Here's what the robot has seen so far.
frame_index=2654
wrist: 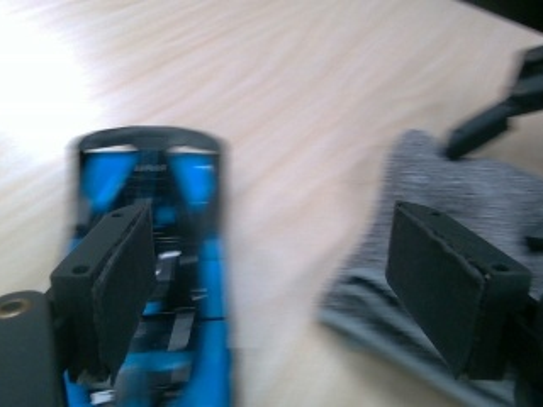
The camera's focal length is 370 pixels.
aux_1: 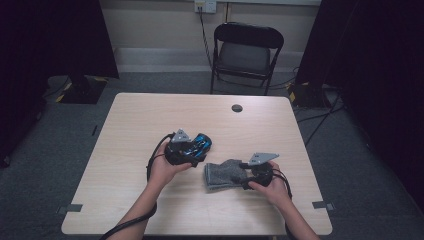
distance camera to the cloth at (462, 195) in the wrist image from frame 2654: 20.6 cm
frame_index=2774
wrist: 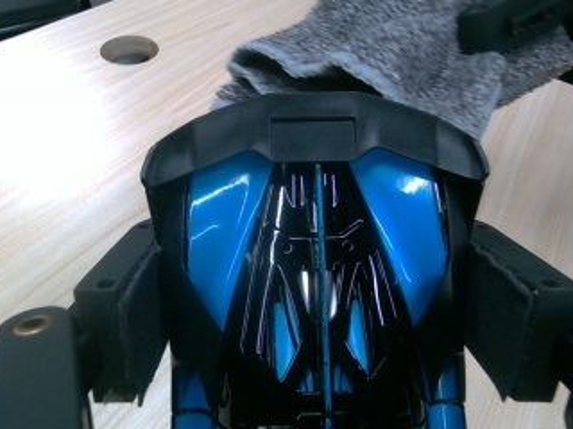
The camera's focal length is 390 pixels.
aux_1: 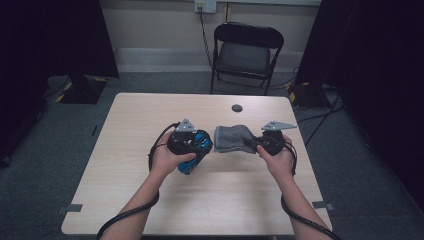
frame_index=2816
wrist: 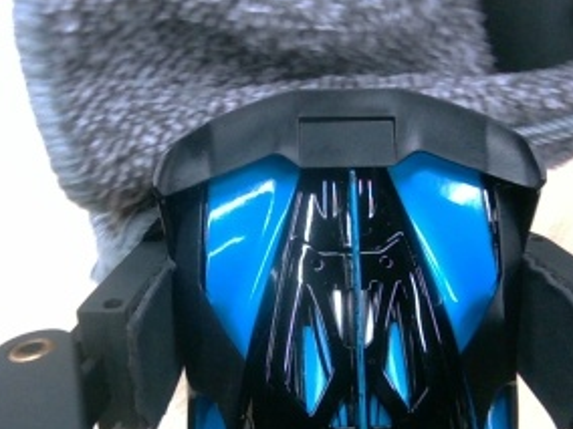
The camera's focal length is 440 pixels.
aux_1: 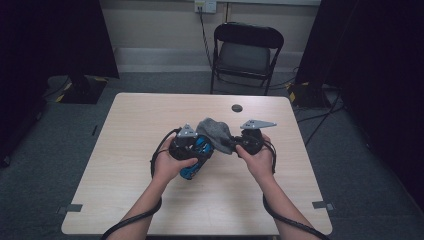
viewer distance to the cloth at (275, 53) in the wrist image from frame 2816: 9.4 cm
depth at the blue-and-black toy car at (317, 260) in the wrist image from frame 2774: 7.7 cm
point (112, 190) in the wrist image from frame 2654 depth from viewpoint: 15.0 cm
